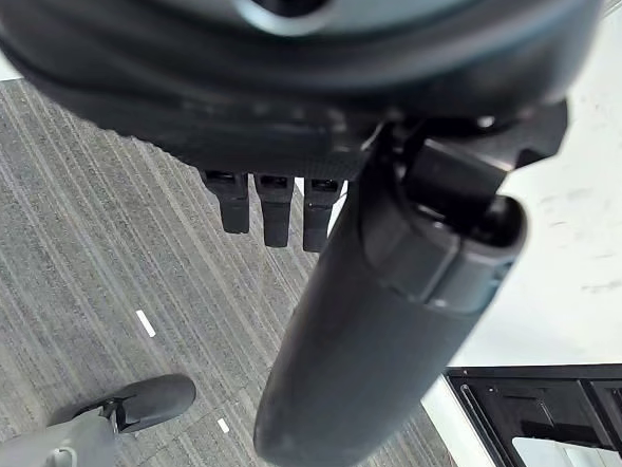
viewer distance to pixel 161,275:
0.62 m
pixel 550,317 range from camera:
0.48 m
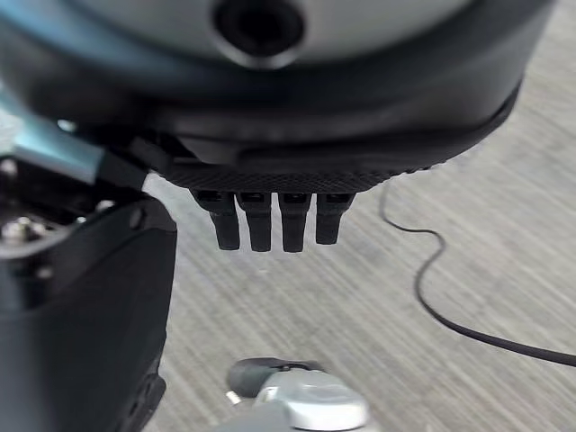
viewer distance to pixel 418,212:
0.71 m
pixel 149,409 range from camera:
0.09 m
